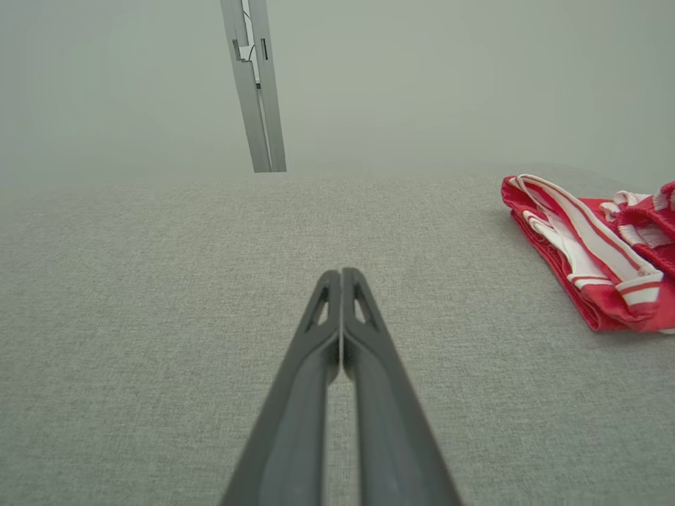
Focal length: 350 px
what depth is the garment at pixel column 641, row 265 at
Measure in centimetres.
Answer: Roughly 21.3 cm
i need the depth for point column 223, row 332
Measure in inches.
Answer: Roughly 9.2 in
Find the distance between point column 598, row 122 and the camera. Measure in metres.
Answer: Roughly 0.700 m
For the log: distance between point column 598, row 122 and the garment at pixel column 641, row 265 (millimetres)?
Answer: Roughly 653 mm
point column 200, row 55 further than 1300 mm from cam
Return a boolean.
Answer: False
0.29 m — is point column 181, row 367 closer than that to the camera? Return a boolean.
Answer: True
